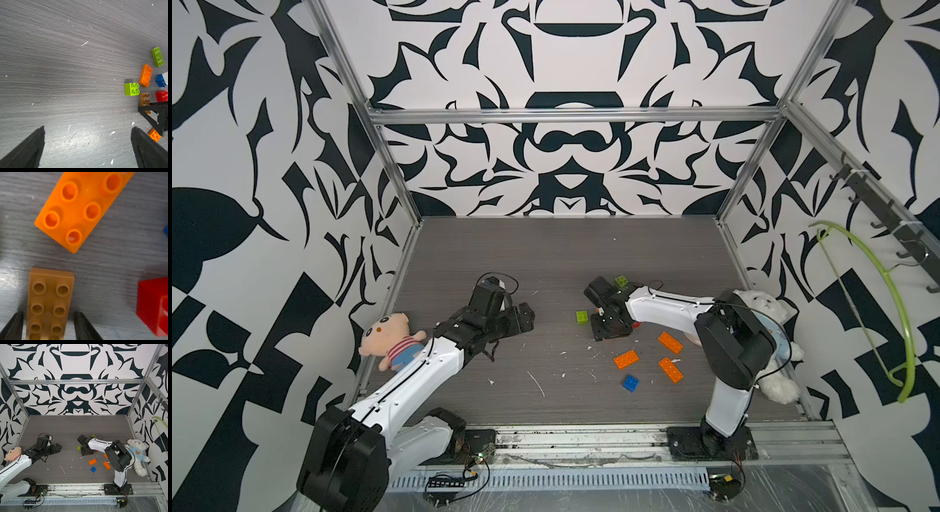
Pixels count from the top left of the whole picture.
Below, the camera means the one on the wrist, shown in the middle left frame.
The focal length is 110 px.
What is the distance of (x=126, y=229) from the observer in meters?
0.084

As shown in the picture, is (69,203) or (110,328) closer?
(69,203)

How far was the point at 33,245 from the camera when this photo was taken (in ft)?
0.233

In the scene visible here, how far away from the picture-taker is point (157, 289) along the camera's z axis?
91 mm

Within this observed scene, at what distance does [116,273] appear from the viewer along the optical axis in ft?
0.306

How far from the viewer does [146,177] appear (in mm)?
77

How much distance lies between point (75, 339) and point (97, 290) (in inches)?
1.99

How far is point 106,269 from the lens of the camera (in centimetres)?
9.0

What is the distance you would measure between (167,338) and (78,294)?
94mm

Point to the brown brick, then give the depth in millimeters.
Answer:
(50,308), 75 millimeters

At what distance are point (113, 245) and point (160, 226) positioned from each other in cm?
3.2

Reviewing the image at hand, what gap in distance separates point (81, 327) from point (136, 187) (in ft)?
0.296

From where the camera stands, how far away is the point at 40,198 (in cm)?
6.5

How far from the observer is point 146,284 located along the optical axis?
0.316ft

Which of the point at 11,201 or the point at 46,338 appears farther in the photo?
the point at 46,338

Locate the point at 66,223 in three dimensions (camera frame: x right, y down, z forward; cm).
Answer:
(-1.1, -1.8, 6.2)

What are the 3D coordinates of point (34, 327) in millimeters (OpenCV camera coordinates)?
(-37, 50, 75)

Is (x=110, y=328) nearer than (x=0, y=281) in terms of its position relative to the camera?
No
